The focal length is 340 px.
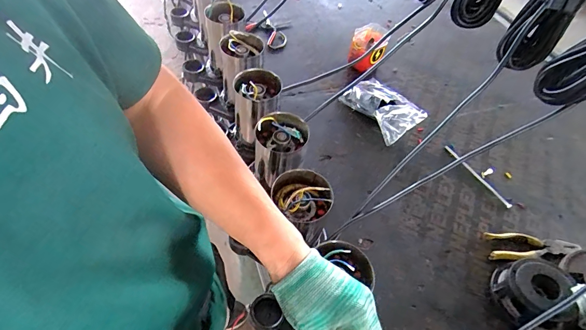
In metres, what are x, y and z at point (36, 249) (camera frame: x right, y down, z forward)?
(-0.145, 0.048, 0.195)

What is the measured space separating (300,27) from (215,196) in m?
0.835

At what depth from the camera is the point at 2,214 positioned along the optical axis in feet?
0.580

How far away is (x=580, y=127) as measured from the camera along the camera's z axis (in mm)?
925

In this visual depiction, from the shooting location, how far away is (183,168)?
0.367m

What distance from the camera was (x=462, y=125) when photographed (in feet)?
2.954

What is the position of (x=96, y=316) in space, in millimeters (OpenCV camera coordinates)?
(-133, 102, 233)

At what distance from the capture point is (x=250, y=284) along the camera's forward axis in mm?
1303

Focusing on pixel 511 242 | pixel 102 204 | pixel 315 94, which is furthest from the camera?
pixel 315 94

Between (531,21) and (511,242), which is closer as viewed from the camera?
(531,21)

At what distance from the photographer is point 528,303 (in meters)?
0.564

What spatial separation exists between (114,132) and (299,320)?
24.2cm

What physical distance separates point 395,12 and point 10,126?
1182 mm

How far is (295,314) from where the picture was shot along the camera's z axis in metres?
0.342

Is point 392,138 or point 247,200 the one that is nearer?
point 247,200

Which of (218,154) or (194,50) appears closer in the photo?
(218,154)

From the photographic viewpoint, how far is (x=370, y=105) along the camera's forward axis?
843 millimetres

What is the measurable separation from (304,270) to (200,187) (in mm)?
139

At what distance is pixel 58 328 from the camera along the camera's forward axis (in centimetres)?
20.4

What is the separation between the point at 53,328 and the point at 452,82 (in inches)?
40.04

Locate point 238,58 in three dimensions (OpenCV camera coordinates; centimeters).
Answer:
(-10.8, -20.9, 67.9)

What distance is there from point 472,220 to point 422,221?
0.349 feet

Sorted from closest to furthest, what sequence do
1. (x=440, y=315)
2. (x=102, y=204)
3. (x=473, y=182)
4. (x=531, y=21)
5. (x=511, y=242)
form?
(x=102, y=204) → (x=531, y=21) → (x=440, y=315) → (x=511, y=242) → (x=473, y=182)
